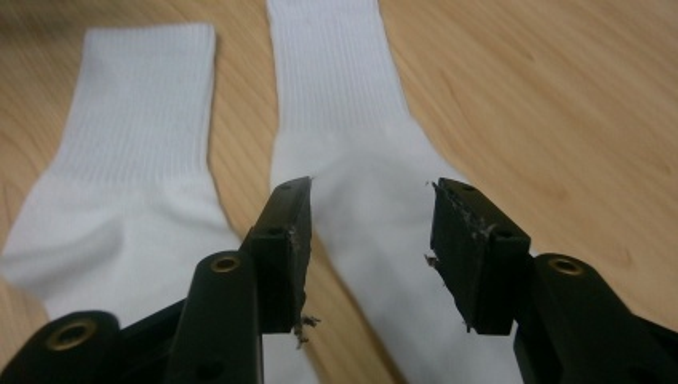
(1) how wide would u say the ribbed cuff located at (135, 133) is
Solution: about 72 mm
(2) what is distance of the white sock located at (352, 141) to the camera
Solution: about 188 mm
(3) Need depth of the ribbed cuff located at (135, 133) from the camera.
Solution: about 176 mm
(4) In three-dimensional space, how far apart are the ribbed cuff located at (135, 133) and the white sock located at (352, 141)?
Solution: about 112 mm
